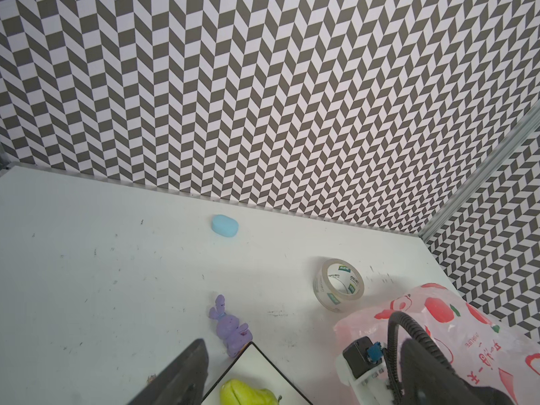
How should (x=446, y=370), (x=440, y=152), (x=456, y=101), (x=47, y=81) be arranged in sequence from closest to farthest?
(x=446, y=370), (x=47, y=81), (x=456, y=101), (x=440, y=152)

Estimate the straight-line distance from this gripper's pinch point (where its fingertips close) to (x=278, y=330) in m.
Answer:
0.349

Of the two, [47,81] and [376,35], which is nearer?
[376,35]

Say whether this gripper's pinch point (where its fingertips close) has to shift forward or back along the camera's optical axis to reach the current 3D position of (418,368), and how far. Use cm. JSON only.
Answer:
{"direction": "back", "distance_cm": 2.2}

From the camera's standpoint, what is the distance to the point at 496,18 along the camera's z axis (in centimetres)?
42.3

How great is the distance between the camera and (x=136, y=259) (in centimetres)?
43.6

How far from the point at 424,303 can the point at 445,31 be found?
0.499 meters

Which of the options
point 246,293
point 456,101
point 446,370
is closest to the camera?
point 446,370

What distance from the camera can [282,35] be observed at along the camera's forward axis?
44.3 cm

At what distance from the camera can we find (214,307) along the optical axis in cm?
38.8

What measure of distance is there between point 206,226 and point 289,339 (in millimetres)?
288

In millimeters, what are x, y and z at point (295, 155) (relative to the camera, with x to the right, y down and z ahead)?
(73, -110, 583)

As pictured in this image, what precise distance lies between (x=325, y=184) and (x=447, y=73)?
1.174ft

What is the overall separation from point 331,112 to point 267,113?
147 mm

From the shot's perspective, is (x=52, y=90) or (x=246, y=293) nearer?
(x=246, y=293)

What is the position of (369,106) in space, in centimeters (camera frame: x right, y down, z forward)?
(23.6, -20.9, 52.0)

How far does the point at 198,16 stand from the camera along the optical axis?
16.73 inches

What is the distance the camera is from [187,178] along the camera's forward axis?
0.599m

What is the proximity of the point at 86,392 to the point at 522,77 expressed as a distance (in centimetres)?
98.1

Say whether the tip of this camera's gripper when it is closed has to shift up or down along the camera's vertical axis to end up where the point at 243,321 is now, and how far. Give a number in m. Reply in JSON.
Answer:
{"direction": "down", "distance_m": 0.140}

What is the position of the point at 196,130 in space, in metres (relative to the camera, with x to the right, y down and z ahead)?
(-0.153, -0.144, 0.533)

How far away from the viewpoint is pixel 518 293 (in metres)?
0.523

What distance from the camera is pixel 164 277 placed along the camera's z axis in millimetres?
421

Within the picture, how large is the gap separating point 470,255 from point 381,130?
0.505 meters

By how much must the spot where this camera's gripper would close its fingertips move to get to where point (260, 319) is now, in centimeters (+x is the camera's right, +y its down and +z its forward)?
(-2.7, 14.4, 31.8)

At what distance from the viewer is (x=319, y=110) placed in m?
0.524

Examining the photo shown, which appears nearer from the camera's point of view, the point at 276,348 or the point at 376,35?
the point at 276,348
